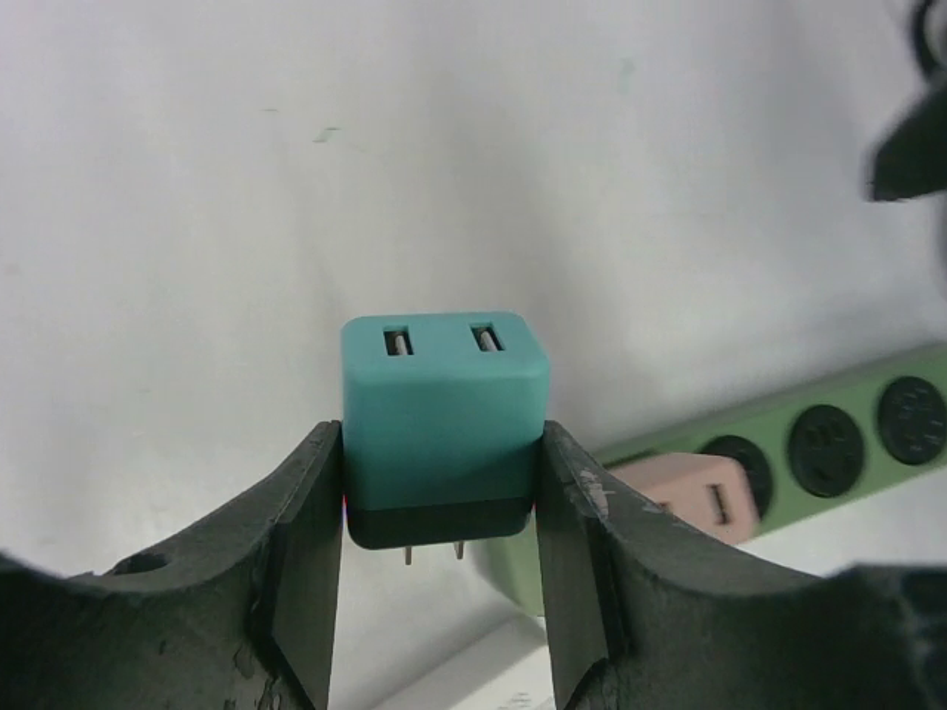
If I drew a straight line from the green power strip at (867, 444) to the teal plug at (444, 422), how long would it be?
Looks like 0.218 meters.
